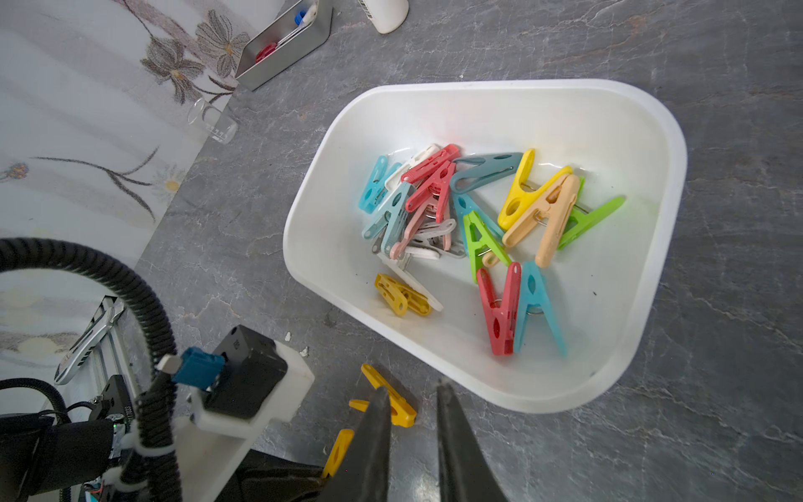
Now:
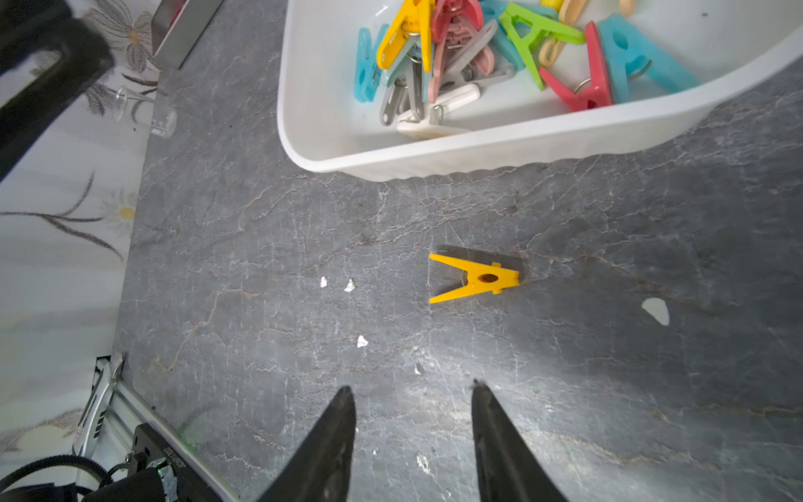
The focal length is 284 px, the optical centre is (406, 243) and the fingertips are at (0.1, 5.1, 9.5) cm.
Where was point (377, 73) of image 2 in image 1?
[380, 195]
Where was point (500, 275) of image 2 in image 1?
[399, 413]
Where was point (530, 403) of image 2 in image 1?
out of view
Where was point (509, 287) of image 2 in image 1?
[402, 426]
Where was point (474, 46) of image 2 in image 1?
[438, 231]
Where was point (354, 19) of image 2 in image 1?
[380, 146]
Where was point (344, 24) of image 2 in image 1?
[372, 146]
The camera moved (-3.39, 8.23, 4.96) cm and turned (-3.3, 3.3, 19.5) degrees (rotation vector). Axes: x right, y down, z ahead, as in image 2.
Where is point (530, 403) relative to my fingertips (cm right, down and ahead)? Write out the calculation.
Match in image 1: out of view, so can't triangulate
Depth by eye: about 15.5 cm
Right of the camera: about 6.8 cm
Down from the camera: about 8.2 cm
From the fingertips = (right, down, depth) - fingertips = (6.8, 8.2, 15.5) - (0.1, 5.1, 9.5) = (6.7, 3.1, 6.0) cm
Between the fingers? no
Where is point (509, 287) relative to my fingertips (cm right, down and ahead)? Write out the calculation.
Match in image 1: (402, 426)
Lens distortion: small, but non-square pixels can throw off triangulation
Depth by eye: about 16.7 cm
Right of the camera: about 6.0 cm
Down from the camera: about 2.4 cm
From the fingertips = (right, down, depth) - fingertips = (6.0, 2.4, 16.7) - (0.1, 5.1, 9.5) = (5.9, -2.7, 7.2) cm
Between the fingers? no
